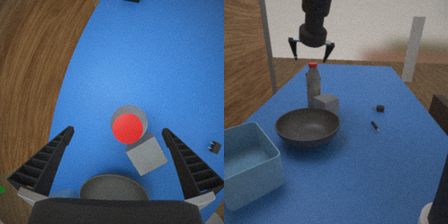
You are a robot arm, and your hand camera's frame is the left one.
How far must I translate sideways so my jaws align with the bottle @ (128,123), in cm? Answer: right: 1 cm
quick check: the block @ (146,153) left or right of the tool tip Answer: right
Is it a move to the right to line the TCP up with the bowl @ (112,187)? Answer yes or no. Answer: no
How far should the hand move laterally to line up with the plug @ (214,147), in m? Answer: right: 0.24 m
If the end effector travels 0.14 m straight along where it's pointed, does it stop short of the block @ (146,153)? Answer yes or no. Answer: no
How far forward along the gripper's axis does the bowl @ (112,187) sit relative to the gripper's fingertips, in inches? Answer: 2 in
